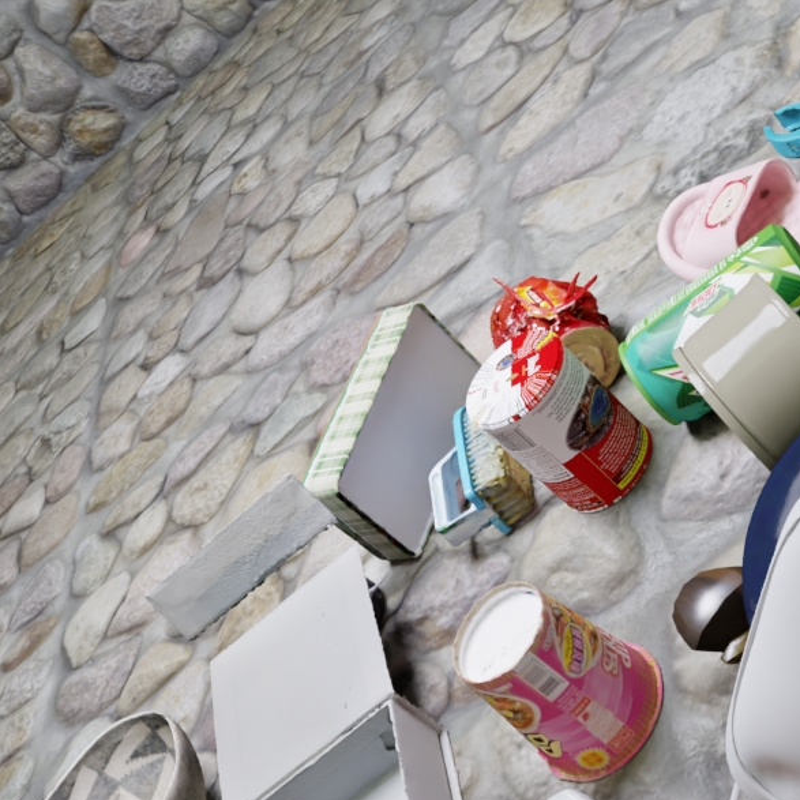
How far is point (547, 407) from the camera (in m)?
0.879
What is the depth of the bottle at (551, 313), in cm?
102.8
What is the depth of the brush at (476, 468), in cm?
101.8
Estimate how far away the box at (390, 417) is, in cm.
106.8
